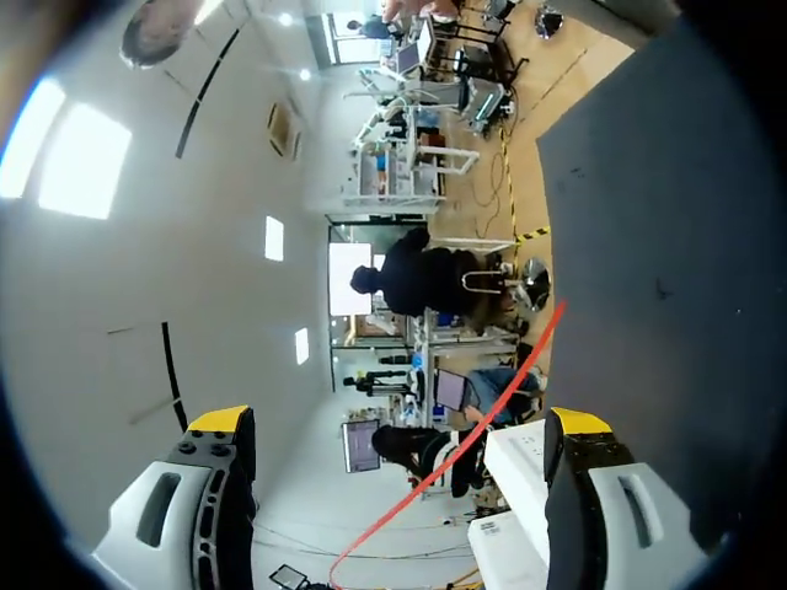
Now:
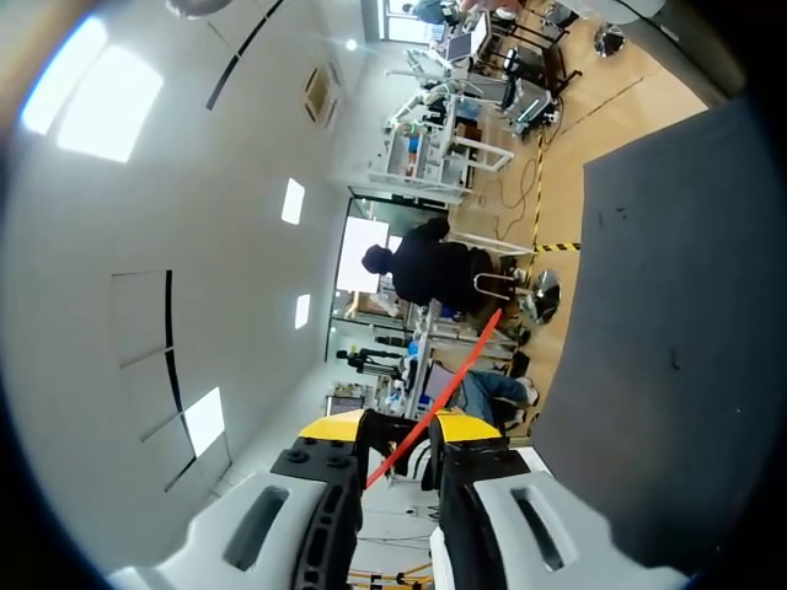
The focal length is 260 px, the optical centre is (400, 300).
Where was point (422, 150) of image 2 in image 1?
[390, 166]
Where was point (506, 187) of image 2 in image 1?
[477, 187]
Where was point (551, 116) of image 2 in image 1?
[507, 107]
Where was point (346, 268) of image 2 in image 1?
[336, 294]
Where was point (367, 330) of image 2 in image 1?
[369, 353]
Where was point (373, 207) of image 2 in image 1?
[353, 231]
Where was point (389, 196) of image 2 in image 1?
[366, 217]
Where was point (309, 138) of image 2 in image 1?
[279, 173]
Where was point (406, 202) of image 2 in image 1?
[384, 221]
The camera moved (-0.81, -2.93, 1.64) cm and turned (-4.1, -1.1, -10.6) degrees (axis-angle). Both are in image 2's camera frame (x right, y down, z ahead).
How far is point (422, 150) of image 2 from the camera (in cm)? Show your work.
Match in image 1: (390, 166)
Lens distortion: too large to triangulate
Depth by eye ≈ 391.4 cm
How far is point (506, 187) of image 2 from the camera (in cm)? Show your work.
Match in image 1: (477, 187)
Lens distortion: too large to triangulate
Depth by eye ≈ 246.5 cm
